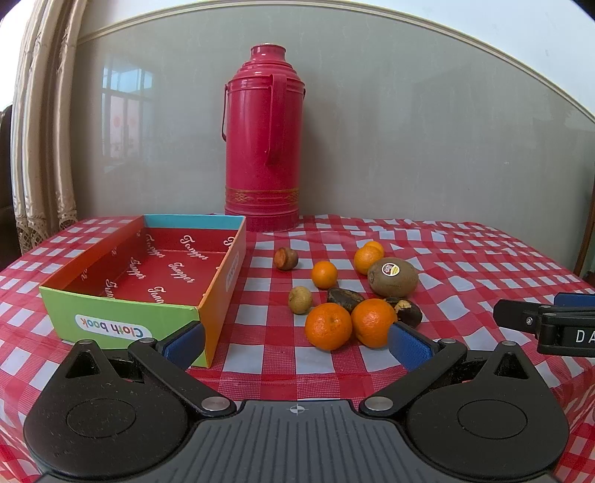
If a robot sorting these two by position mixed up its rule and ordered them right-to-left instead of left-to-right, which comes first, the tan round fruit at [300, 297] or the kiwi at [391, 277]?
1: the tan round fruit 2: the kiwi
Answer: 2
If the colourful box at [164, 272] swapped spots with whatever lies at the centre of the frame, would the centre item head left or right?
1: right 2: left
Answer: 2
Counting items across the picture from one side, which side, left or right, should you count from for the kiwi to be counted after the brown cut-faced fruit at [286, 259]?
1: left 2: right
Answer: 1
